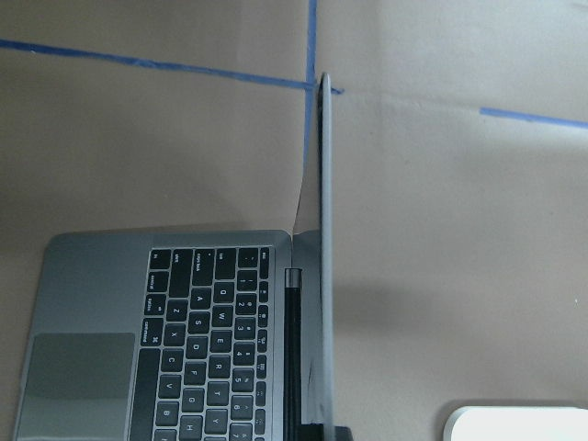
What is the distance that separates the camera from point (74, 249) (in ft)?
1.23

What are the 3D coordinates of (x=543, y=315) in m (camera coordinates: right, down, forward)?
(0.262, 0.098, 0.449)

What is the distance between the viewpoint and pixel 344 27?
49.7cm

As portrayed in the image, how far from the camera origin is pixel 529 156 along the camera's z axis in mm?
500

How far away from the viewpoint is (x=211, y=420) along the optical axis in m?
0.35

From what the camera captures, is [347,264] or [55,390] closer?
[55,390]

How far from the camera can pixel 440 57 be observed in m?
0.51

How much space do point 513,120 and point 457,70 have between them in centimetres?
8.9

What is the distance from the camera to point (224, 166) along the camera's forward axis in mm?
423

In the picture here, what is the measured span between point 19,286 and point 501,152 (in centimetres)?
50.8

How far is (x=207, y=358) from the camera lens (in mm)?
364

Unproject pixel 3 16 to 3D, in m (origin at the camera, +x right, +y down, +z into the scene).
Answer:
(-0.289, -0.205, 0.420)

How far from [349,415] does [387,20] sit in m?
0.44

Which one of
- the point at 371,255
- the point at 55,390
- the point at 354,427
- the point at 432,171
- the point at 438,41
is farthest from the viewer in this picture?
the point at 438,41

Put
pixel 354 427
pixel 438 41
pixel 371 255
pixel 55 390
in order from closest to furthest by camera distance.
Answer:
pixel 55 390, pixel 354 427, pixel 371 255, pixel 438 41

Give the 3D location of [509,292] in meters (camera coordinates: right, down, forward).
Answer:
(0.226, 0.073, 0.448)

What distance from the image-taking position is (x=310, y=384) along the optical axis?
0.15 metres

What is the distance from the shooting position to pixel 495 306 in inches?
17.35

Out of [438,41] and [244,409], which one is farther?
[438,41]

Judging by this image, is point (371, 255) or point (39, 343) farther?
point (371, 255)

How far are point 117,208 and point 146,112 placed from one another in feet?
0.33

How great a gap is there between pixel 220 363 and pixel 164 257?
10.5 cm

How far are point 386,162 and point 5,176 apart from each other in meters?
0.37
